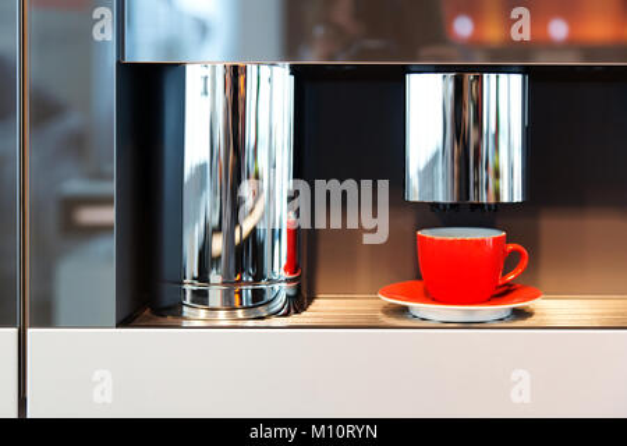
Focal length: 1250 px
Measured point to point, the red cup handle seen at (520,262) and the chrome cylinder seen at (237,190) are 10.0 in apart.
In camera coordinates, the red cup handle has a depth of 42.3 in.
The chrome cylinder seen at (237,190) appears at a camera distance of 40.2 in.
